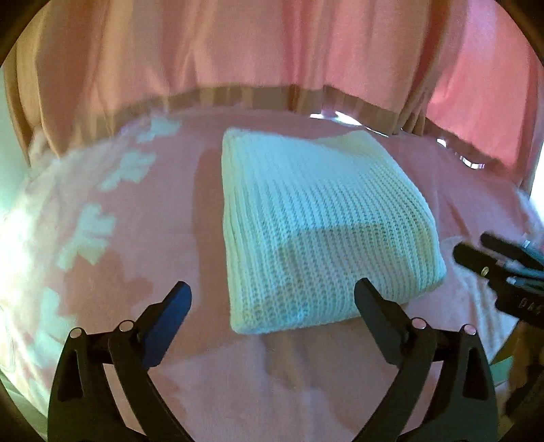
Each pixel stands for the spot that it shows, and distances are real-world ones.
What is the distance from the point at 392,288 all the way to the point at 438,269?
5.9cm

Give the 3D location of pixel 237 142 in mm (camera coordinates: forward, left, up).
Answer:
(226, 38, 91)

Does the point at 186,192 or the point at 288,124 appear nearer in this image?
the point at 186,192

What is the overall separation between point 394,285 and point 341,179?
10.9 cm

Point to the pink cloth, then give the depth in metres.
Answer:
(163, 217), 0.233 metres

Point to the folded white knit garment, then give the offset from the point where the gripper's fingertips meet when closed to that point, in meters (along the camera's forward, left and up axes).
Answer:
[316, 231], offset (0.026, -0.035, 0.028)

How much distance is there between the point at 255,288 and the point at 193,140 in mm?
329

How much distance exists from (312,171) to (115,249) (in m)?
0.24

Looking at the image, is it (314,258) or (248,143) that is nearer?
(314,258)

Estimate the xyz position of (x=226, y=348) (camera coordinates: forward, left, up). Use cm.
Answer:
(15.2, 3.8, -10.7)

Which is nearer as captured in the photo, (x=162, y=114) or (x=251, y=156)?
(x=251, y=156)

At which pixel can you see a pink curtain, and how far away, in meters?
(238, 51), 0.315 meters

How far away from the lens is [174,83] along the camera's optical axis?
0.34 meters

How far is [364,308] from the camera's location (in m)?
0.09

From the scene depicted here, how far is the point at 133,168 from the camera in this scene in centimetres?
29.8

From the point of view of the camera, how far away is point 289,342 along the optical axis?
6.34 inches

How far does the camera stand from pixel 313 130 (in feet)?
1.37

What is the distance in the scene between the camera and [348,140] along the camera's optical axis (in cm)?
25.7

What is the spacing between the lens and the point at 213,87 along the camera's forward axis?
0.38 meters

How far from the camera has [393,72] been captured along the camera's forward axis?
1.046 ft
